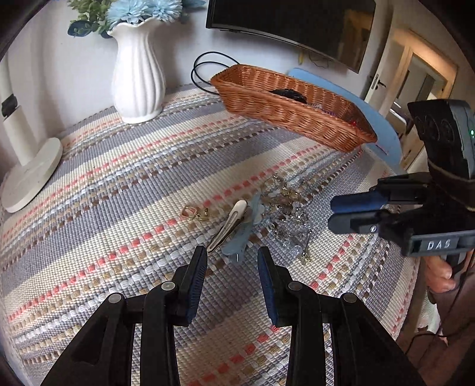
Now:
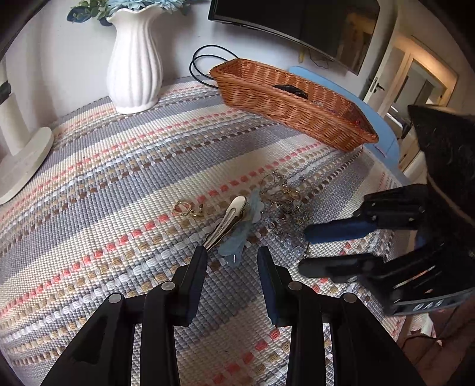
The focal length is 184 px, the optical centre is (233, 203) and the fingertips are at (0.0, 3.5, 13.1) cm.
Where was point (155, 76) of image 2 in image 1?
[158, 86]
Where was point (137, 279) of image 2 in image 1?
[149, 278]
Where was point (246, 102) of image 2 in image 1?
[246, 108]
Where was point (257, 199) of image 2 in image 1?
[258, 202]
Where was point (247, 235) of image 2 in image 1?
[249, 235]
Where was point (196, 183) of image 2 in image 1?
[201, 189]
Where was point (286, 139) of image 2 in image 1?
[286, 143]
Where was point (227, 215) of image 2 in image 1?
[230, 218]
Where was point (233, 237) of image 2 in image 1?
[236, 238]
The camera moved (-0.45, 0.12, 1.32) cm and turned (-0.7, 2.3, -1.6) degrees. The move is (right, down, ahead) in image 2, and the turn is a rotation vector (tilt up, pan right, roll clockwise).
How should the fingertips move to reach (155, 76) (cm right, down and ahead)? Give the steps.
In image 1: (158, 86)
Lens distortion: too large to triangulate
Depth by eye ≈ 20.4 cm
Right of the camera ≈ -11.5 cm
Down from the camera ≈ -18.6 cm
From the fingertips = (right, down, depth) - fingertips = (-11.5, -18.6, 20.4) - (0.0, 3.5, 13.1) = (-11.5, -22.1, 7.3) cm
Between the fingers? no
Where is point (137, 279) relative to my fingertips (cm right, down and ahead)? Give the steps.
In image 1: (149, 278)
Lens distortion: too large to triangulate
Depth by eye ≈ 11.2 cm
Right of the camera ≈ -7.0 cm
Down from the camera ≈ 5.6 cm
From the fingertips = (right, down, depth) - fingertips = (-7.0, 5.6, 11.2) - (0.0, 3.5, 13.1) = (-7.0, 2.1, -1.9) cm
Between the fingers? no
